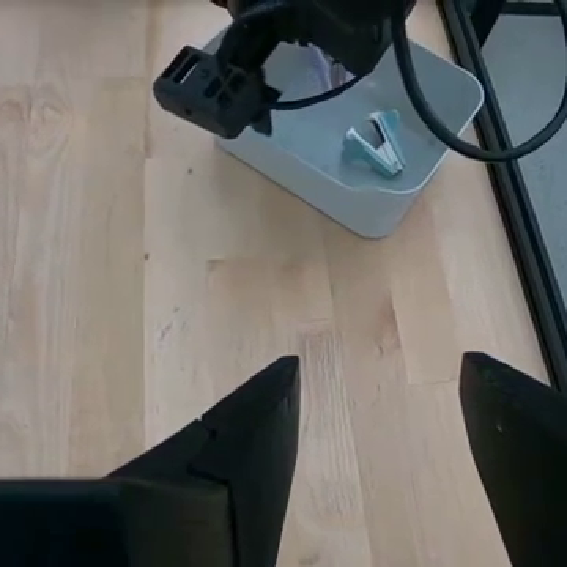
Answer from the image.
### What's the spacing between the jaw tips and the white bin at pixel (364, 199)? (in meters) Reply in plain English.
The white bin at pixel (364, 199) lies roughly 0.275 metres from the fingertips.

